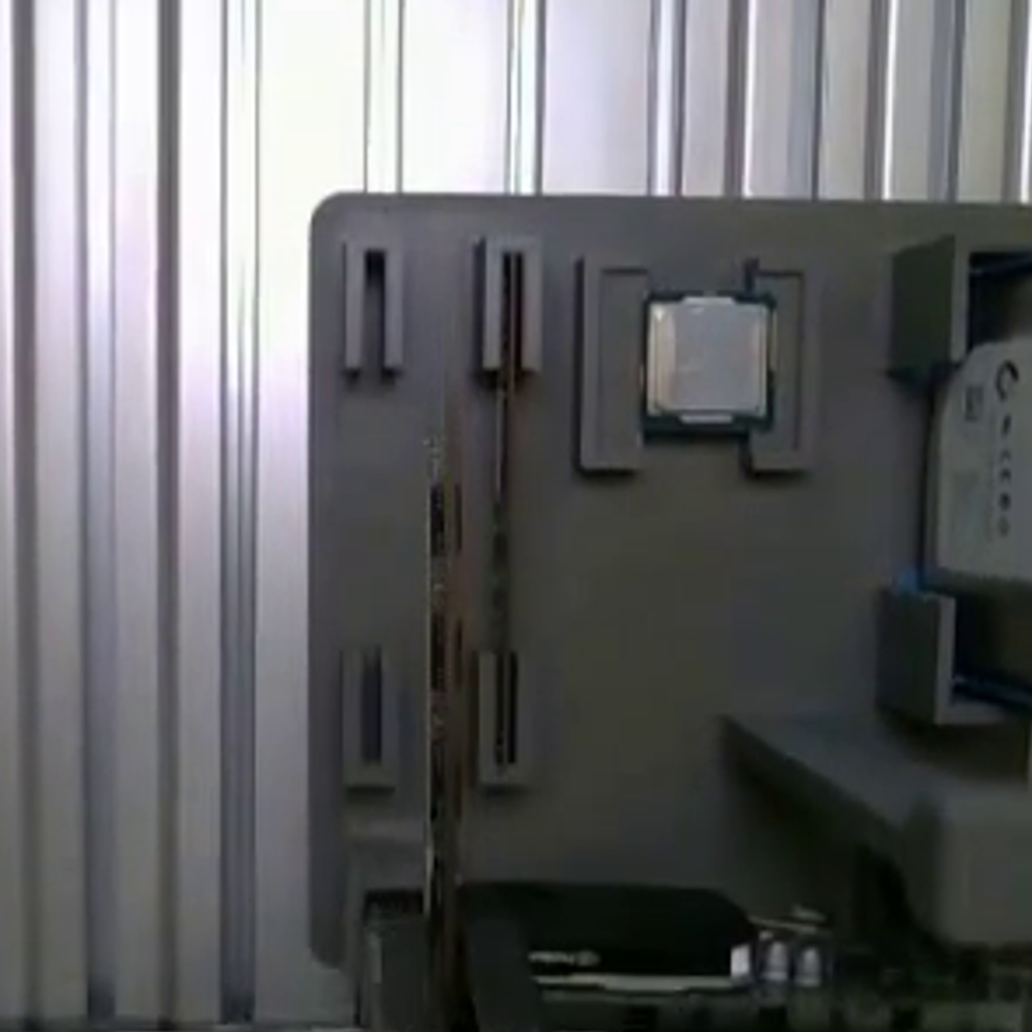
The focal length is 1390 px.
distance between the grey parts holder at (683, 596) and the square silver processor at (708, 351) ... 0.067 meters
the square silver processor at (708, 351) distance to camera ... 0.368 meters
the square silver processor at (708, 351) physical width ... 0.034 meters
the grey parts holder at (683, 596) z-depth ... 0.385 meters
